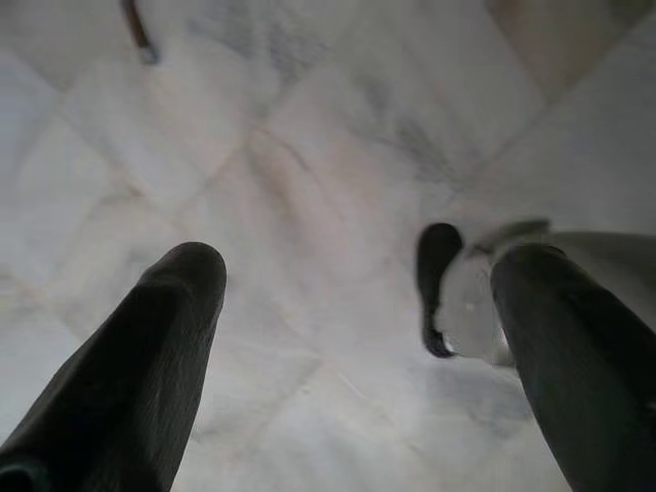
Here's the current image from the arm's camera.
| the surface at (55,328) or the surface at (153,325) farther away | The surface at (55,328). |
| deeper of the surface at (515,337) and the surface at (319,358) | The surface at (319,358). |
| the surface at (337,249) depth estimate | 0.611 m. |
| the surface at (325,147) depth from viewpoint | 0.604 m. |
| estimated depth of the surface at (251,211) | 0.620 m. |
